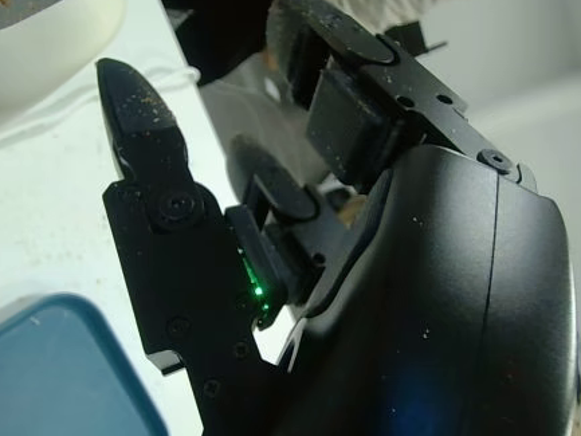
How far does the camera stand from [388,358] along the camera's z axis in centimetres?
5.5

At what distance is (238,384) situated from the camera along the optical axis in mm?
67

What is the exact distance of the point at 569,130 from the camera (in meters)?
2.997

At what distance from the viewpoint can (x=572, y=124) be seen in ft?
9.813

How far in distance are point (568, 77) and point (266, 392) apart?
3.887 metres

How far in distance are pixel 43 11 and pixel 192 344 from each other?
4.39 inches

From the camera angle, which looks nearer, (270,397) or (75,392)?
(270,397)

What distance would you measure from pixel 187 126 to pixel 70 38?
0.363 metres

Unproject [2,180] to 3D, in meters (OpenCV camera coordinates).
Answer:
(-0.185, -0.024, 0.257)

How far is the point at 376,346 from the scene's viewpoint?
5.6 centimetres

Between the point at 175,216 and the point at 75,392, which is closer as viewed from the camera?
the point at 175,216

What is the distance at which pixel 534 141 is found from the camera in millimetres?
3098

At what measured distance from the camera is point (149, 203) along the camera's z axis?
8.1 centimetres

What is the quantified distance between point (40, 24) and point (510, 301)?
0.450ft

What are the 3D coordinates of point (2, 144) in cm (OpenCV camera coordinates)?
(-18.8, -4.8, 26.2)

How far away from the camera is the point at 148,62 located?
44.8cm

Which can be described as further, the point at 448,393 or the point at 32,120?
the point at 32,120

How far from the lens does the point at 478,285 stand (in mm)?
61

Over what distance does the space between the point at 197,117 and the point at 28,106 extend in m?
0.410

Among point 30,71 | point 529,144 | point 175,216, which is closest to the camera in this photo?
point 175,216

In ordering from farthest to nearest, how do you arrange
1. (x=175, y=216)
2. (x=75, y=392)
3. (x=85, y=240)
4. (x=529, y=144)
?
(x=529, y=144), (x=85, y=240), (x=75, y=392), (x=175, y=216)

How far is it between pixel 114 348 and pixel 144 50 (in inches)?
12.72

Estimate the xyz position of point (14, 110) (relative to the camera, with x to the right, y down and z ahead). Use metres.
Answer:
(-0.075, -0.029, 0.109)
